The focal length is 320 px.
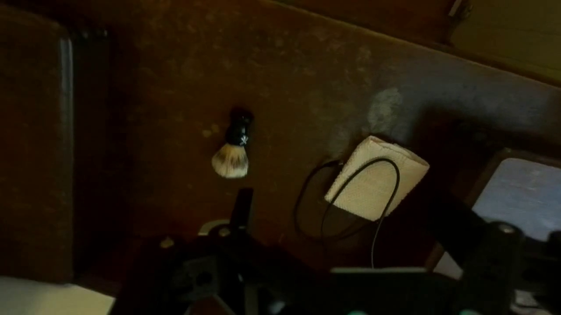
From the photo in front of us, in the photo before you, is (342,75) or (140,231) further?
(140,231)

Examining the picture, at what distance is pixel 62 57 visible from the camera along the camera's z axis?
1.123ft

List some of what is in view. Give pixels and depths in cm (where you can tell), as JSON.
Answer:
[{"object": "cable", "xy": [398, 177]}, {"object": "cloth", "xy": [368, 193], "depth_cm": 54.3}]

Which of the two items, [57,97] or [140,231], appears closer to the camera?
[57,97]

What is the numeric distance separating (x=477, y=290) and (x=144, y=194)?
555mm

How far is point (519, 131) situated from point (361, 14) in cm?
86.7

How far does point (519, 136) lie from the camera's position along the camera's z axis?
20.90 inches

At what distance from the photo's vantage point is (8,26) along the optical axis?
0.326m

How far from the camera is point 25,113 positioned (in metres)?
0.367

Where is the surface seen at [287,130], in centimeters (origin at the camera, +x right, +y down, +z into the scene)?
(0.9, -4.6, 51.2)

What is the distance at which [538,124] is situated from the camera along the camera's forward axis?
20.58 inches

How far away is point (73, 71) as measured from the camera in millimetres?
358

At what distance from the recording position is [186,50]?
0.455m

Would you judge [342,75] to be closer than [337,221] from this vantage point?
Yes

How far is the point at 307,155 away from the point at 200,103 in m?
0.188

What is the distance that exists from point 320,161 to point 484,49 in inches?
33.76

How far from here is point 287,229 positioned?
23.58 inches

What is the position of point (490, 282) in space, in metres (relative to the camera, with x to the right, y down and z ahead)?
(0.053, 0.032, 0.082)
